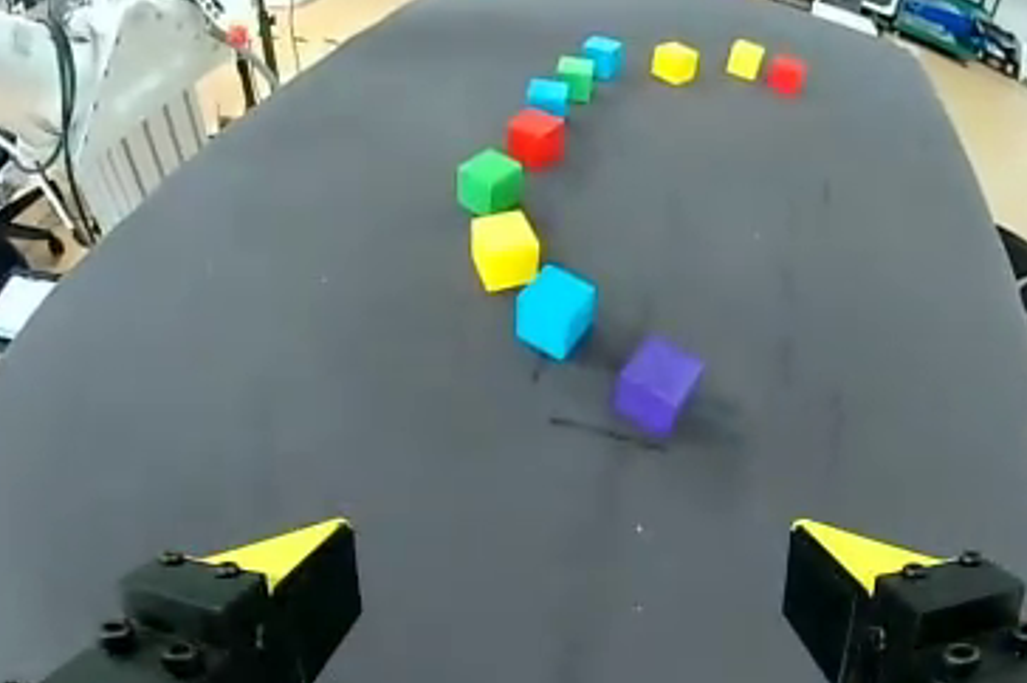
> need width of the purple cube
about 3.3 centimetres
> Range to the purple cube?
about 26.9 centimetres
